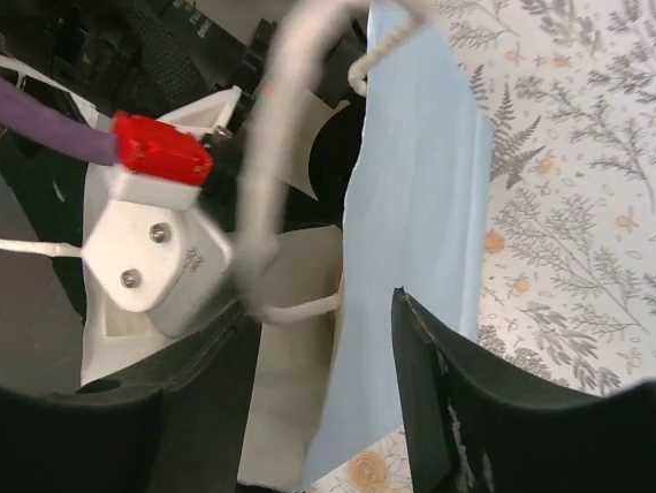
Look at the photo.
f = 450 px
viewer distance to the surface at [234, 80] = 7 in.
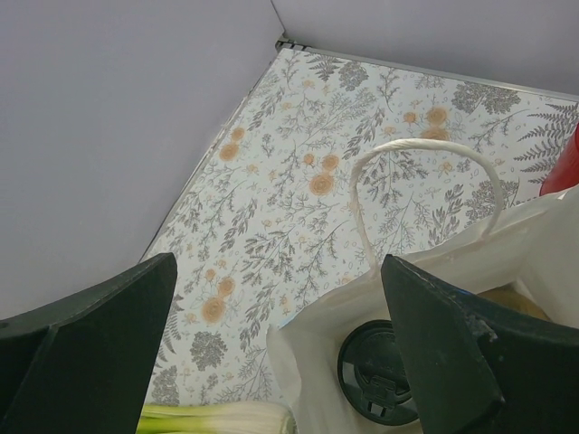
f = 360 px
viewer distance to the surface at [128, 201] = 24 in.
